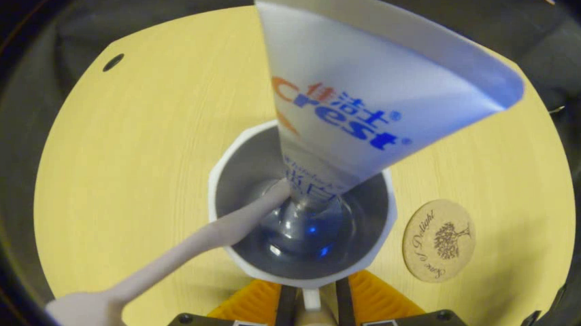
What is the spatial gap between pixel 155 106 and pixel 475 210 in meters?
0.403

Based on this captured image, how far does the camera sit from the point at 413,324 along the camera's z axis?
5.4 centimetres

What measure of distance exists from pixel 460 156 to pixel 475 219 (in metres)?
0.089

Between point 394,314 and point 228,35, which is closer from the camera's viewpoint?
point 394,314

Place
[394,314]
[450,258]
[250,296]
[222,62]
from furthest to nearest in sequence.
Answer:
1. [222,62]
2. [450,258]
3. [250,296]
4. [394,314]

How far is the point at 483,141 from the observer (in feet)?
0.688

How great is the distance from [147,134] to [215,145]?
91mm

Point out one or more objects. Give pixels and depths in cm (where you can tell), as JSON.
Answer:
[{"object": "tabletop", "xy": [139, 130], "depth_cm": 20.6}, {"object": "coaster", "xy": [438, 240]}, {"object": "cup", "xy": [220, 174]}]

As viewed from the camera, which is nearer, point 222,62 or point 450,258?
point 450,258

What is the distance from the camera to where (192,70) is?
0.228 meters

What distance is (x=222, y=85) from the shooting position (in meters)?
0.221

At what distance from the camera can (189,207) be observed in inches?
7.28

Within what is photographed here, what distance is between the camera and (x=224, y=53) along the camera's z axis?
0.235 meters

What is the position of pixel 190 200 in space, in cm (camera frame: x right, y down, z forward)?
(-9.5, 3.7, 18.7)

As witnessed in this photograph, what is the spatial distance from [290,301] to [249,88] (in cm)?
21.8

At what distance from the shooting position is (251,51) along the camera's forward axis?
0.236 meters

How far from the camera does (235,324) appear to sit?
0.066 metres

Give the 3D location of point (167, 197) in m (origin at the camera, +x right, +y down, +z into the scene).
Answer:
(-0.122, 0.036, 0.188)
